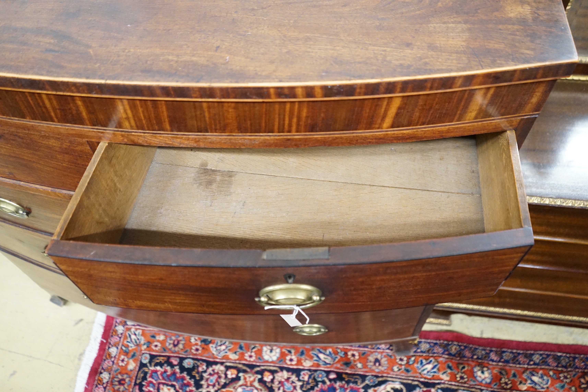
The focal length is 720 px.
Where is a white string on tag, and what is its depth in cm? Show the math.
Pixel: (289, 307)
Opposite edges: (266, 306), (310, 318)
Span in the image = sqrt((310 - 266)**2 + (318 - 306)**2) = 46 px
True span ~ 5.2 cm
Depth = focal length * true span / span in the image = 720 * 5.2 / 46 = 81.4 cm
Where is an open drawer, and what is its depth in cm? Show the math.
Pixel: (297, 226)
Opposite edges: (57, 233), (526, 215)
Span in the image = sqrt((526 - 57)**2 + (233 - 215)**2) = 469 px
True span ~ 58.4 cm
Depth = focal length * true span / span in the image = 720 * 58.4 / 469 = 89.7 cm
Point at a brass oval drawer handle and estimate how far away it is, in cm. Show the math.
Pixel: (290, 295)
Opposite edges: (256, 297), (324, 297)
Span in the image = 324 - 256 = 68 px
True span ~ 7.5 cm
Depth = focal length * true span / span in the image = 720 * 7.5 / 68 = 79.4 cm
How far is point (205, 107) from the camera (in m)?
0.79
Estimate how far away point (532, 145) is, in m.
1.07
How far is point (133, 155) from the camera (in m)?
0.92
